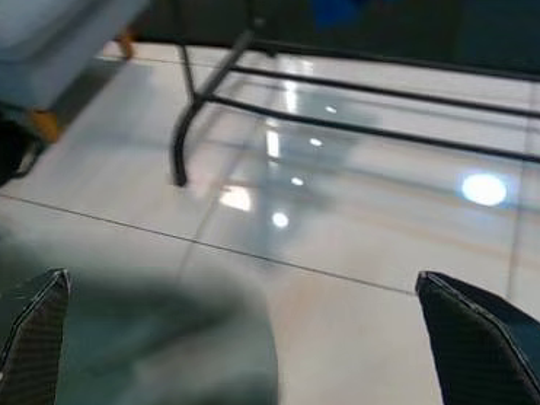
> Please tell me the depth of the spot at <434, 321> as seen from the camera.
The depth is 11.2 cm.
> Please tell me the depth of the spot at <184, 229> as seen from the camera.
The depth is 108.9 cm.
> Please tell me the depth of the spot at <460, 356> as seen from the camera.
The depth is 10.1 cm.
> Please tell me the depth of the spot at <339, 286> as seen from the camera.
The depth is 97.6 cm.
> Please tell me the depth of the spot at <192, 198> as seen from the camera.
The depth is 113.8 cm.
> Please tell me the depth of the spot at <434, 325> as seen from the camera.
The depth is 11.3 cm.
